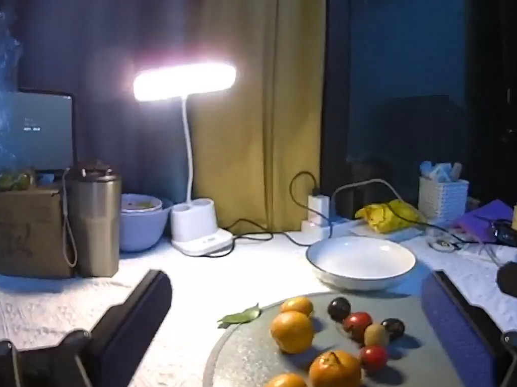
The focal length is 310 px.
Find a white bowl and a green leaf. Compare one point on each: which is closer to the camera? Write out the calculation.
White bowl: at (352, 261), depth ≈ 50.5 cm
Green leaf: at (235, 318), depth ≈ 33.3 cm
Comparison: 33.3 < 50.5
Closer to the camera: green leaf
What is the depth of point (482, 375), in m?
0.061
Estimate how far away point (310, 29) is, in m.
0.550
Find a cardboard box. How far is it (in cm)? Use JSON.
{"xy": [34, 220], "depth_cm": 31.2}
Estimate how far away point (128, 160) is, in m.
0.571
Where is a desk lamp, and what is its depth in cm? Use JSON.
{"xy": [196, 234], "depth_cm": 55.3}
